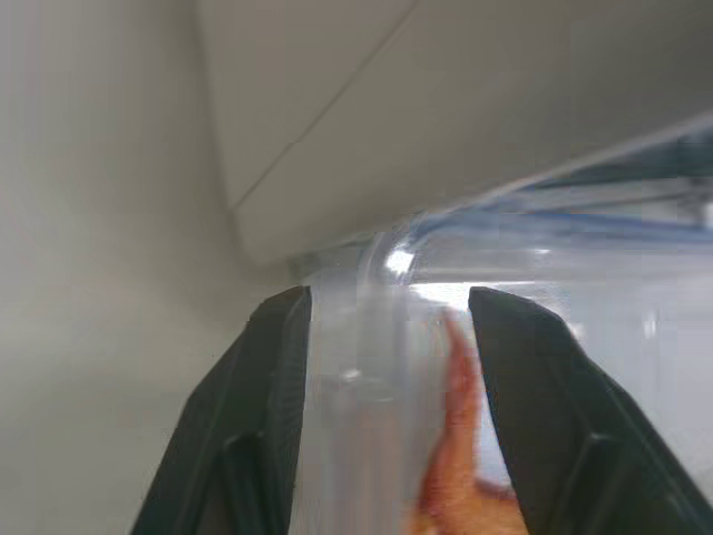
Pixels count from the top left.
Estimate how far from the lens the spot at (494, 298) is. 87 mm.
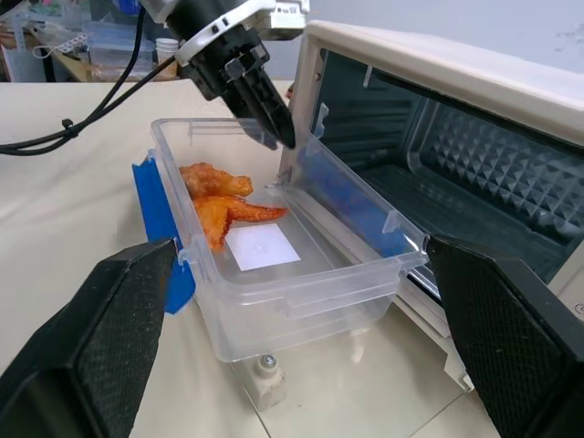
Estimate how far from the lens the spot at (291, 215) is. 361 mm.
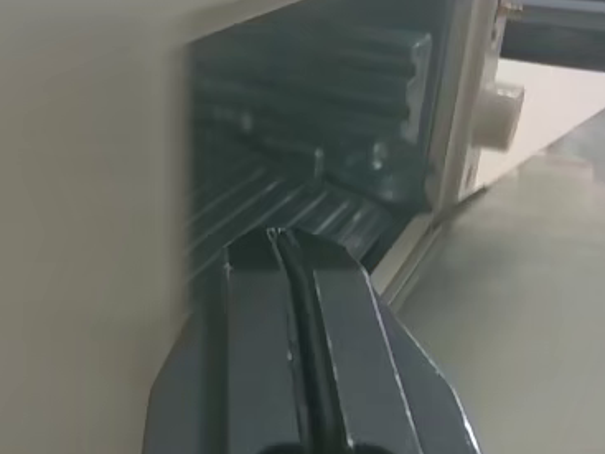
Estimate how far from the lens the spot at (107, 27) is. 76 mm.
